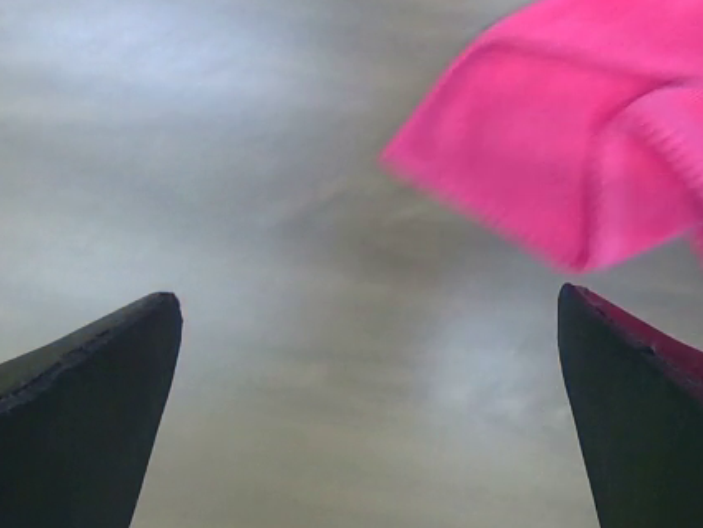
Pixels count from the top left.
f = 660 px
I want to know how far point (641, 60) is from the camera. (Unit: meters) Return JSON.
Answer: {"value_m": 0.203}
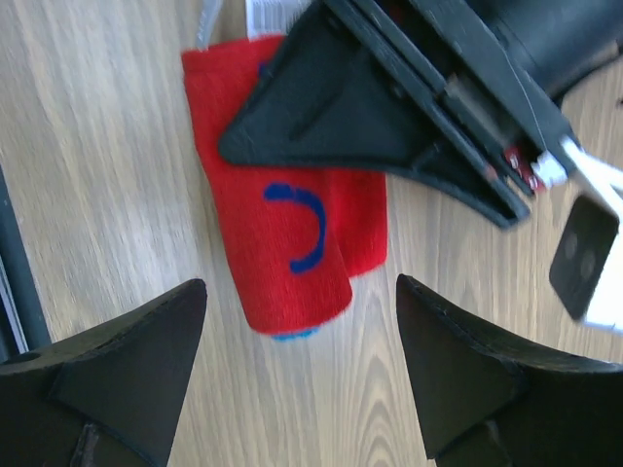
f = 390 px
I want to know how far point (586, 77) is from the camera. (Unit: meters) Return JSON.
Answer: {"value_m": 0.133}
